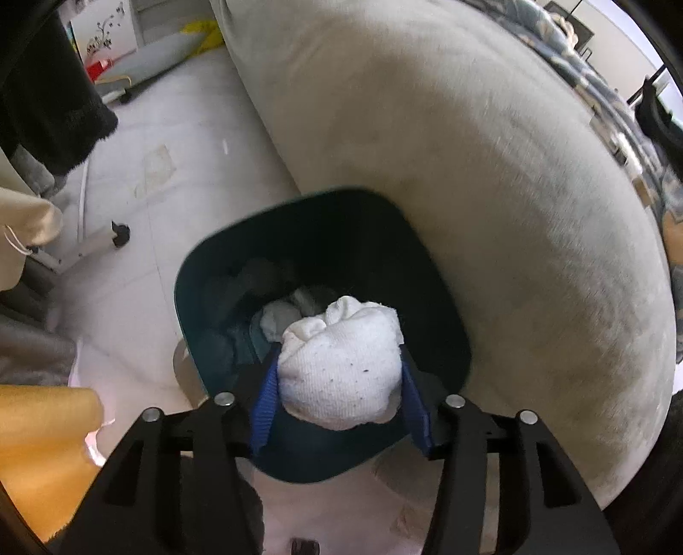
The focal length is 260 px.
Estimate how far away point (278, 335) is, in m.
0.427
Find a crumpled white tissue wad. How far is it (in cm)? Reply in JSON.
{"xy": [342, 363], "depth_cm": 9.3}
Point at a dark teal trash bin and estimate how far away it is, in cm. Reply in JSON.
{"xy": [205, 273], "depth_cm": 22.2}
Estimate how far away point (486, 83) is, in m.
0.127
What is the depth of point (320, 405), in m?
0.089
